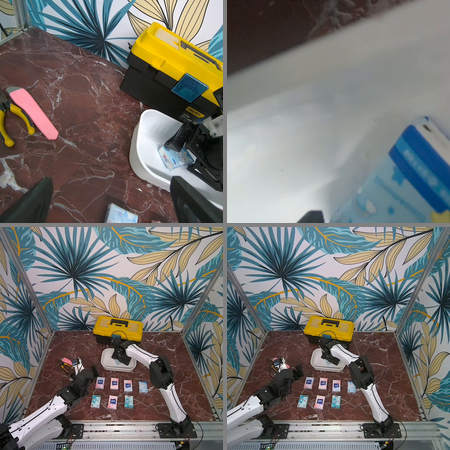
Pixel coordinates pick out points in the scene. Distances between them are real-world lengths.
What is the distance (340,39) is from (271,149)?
0.201ft

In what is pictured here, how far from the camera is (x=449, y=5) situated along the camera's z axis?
0.085 meters

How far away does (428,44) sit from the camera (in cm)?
9.2

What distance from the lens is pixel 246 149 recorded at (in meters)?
0.142

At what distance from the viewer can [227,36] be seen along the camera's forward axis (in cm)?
13.5

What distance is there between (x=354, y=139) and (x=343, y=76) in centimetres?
2.7

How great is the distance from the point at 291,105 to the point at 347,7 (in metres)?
0.051

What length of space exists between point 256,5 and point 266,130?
2.16 inches

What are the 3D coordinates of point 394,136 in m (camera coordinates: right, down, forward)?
(0.024, 0.010, 0.104)

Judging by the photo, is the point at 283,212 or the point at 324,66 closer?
the point at 324,66

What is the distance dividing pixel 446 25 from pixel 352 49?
43mm

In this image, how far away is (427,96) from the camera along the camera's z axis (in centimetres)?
9.6

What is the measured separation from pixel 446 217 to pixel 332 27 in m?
0.086

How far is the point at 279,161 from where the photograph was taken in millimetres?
134

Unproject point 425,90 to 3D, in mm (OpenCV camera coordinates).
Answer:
(37, -8, 97)

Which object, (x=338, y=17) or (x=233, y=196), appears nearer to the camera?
(x=338, y=17)

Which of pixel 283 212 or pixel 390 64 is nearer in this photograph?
pixel 390 64

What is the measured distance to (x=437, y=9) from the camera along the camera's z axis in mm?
88

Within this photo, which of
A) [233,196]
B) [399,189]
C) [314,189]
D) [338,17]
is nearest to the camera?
[399,189]

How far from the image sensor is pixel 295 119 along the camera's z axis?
0.415ft

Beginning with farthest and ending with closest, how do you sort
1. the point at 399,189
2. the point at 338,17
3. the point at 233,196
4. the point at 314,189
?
the point at 233,196 → the point at 314,189 → the point at 338,17 → the point at 399,189

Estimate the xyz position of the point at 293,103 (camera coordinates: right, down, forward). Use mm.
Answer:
(-19, -4, 126)

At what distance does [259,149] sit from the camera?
0.139 m
